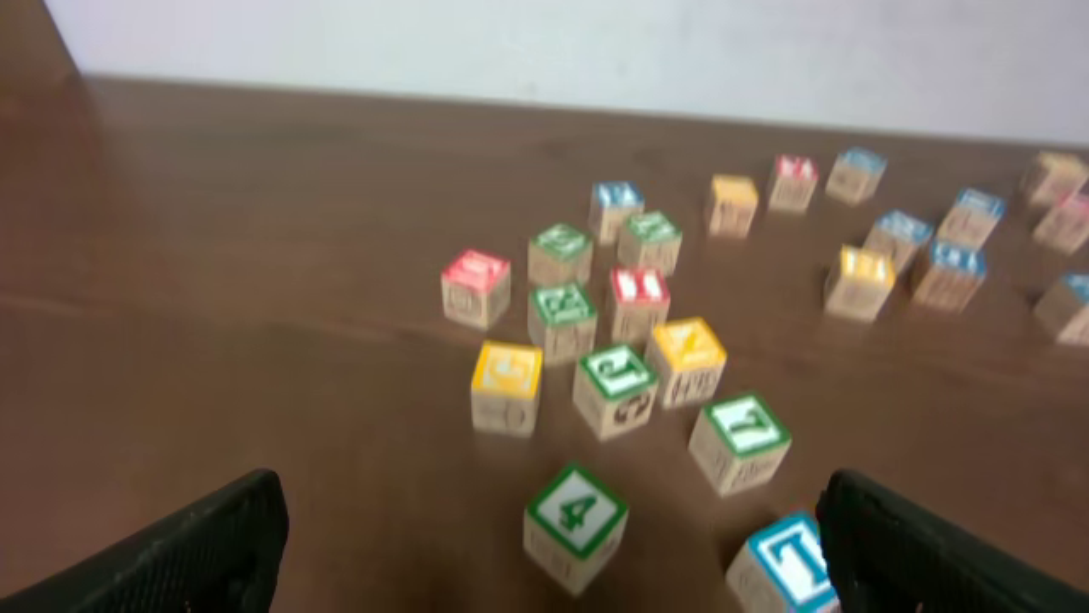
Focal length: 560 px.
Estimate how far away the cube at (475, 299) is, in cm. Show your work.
Actual span ≈ 4.4 cm
Endpoints: (475, 251), (475, 326)
Span in pixels = 326 − 251 = 75 px
Distance from the camera = focal length × actual span ÷ span in pixels = 560 × 4.4 ÷ 75 = 32.9 cm
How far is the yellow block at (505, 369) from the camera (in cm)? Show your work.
Actual span ≈ 3.1 cm
Endpoints: (476, 365), (540, 374)
Span in pixels = √((540 − 476)² + (374 − 365)²) = 65 px
Distance from the camera = focal length × actual span ÷ span in pixels = 560 × 3.1 ÷ 65 = 26.7 cm
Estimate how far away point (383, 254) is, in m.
0.372
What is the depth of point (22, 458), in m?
0.247
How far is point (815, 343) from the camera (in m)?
0.328
